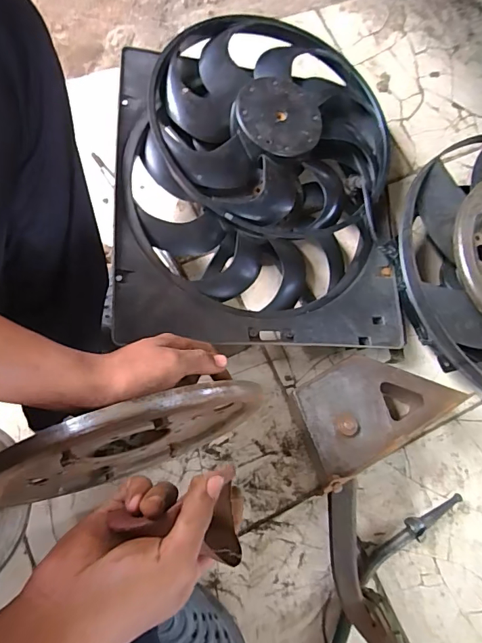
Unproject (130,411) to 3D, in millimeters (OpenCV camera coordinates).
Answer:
(-86, 71, 338)

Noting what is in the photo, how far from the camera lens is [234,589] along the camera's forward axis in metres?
0.574

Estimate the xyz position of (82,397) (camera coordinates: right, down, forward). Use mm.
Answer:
(-120, 58, 329)

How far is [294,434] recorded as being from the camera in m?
0.638

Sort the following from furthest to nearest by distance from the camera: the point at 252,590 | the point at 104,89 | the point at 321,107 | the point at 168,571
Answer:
the point at 104,89
the point at 321,107
the point at 252,590
the point at 168,571

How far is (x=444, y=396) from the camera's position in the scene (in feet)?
1.912

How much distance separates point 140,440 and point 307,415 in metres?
0.223

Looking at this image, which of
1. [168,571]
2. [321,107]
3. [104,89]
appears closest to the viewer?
[168,571]

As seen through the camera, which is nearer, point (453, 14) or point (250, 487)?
point (250, 487)

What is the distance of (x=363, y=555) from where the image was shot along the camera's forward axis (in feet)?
1.955

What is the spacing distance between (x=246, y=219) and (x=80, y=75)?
17.66 inches

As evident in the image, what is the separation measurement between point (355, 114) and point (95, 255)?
0.498 metres

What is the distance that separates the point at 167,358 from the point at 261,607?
424 millimetres

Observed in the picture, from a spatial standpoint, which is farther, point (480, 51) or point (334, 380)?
point (480, 51)

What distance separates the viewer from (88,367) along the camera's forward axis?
33.0cm

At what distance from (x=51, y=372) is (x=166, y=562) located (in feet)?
0.508

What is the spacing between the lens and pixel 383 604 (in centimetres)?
49.3

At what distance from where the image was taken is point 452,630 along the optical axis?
0.579 m

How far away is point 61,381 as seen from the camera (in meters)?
0.320

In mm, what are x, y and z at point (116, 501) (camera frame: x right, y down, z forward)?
(-93, 134, 322)

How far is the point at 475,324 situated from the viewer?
23.42 inches

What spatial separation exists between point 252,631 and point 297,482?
195 mm
